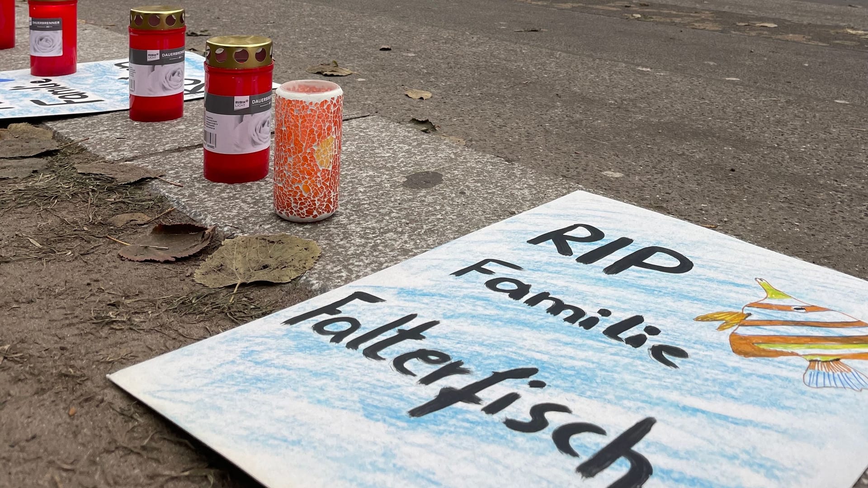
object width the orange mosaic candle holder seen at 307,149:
6 cm
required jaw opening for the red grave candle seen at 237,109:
6 cm
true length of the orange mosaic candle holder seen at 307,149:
13 cm
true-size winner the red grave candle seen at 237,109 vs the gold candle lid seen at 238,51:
The red grave candle
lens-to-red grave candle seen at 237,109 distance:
113 cm
